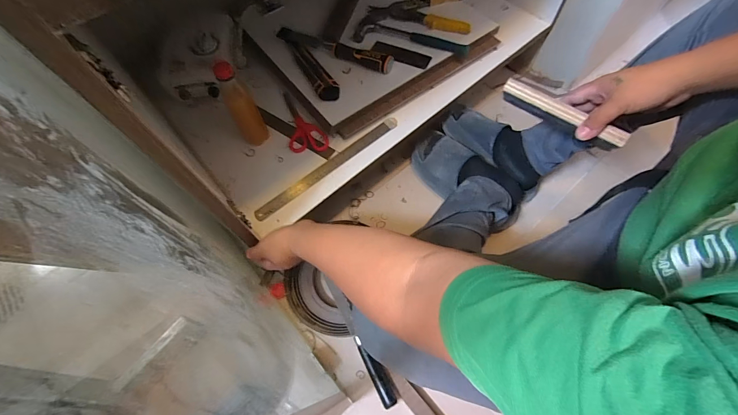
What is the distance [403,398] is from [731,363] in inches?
21.48

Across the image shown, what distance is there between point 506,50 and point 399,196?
42.4 centimetres

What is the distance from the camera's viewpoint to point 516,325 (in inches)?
7.39

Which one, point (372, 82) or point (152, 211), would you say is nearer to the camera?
point (152, 211)

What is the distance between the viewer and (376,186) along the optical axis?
2.582 feet

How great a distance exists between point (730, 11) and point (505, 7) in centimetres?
46.0

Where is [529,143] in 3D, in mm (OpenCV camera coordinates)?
(335, -134, 678)

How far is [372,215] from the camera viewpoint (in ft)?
2.476

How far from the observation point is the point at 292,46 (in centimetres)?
72.6

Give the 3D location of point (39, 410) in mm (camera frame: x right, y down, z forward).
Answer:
(-456, 281, 450)

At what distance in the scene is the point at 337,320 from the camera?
2.062 ft

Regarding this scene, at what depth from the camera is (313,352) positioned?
627 mm

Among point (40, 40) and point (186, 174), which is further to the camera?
point (186, 174)

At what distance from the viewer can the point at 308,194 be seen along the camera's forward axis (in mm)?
616

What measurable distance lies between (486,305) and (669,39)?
0.632 meters

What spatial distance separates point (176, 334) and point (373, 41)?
735 mm

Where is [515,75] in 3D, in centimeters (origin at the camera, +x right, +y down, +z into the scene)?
(42.3, -38.2, 94.2)

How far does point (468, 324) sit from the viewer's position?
0.211 m

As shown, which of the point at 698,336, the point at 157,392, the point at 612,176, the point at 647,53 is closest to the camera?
the point at 698,336

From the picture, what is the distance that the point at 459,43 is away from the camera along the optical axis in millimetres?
723

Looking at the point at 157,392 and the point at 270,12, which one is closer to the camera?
the point at 157,392

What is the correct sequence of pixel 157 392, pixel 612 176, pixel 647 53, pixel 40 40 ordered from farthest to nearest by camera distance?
pixel 612 176 > pixel 157 392 > pixel 647 53 > pixel 40 40

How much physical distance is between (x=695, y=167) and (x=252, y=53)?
2.708 feet
